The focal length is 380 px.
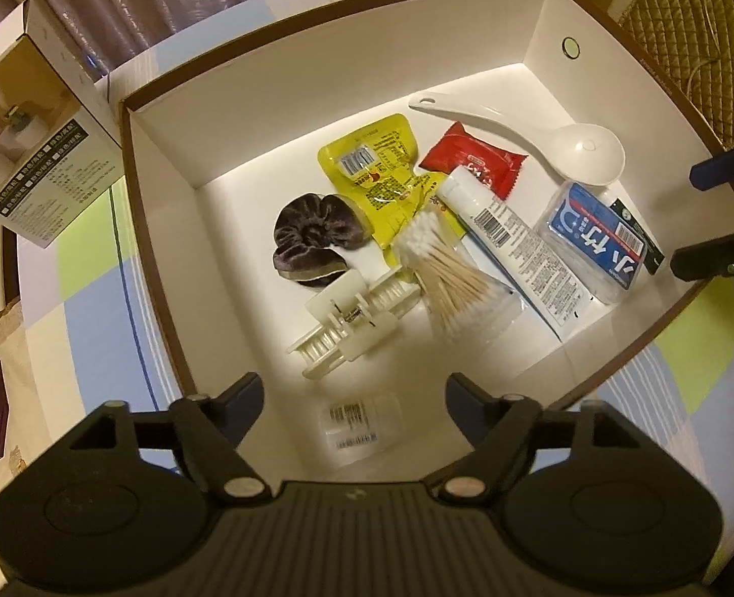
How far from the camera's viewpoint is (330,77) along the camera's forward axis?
21.8cm

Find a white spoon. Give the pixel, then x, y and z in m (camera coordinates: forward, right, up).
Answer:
[559,137], at (0.254, 0.156, 0.131)

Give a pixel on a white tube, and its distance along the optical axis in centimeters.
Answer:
(518, 248), 22.9 centimeters

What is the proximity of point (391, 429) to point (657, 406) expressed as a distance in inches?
8.02

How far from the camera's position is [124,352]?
22.8 centimetres

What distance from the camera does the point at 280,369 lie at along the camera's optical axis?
9.13 inches

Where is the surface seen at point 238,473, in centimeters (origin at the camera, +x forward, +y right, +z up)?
(6.5, -2.6, -3.5)

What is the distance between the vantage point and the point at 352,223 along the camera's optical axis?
0.224m

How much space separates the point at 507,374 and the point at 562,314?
57 millimetres

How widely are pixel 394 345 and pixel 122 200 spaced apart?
243mm

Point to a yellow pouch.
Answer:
(378, 178)

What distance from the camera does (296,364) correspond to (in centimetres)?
23.3

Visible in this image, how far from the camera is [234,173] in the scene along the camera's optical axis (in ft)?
0.845

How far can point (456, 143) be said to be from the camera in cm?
25.0

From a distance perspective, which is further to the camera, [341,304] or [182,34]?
[182,34]

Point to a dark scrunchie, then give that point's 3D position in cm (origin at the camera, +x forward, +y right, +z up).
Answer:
(312, 236), at (22.7, -3.4, 3.8)

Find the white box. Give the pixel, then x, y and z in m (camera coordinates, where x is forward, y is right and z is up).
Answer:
[539, 26], at (0.230, 0.147, 0.234)

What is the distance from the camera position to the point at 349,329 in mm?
212

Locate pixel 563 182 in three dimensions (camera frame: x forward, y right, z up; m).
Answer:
(0.247, 0.149, 0.089)

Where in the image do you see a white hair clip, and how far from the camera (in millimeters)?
(346, 325), 211 millimeters

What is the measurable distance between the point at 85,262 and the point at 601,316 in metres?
0.398
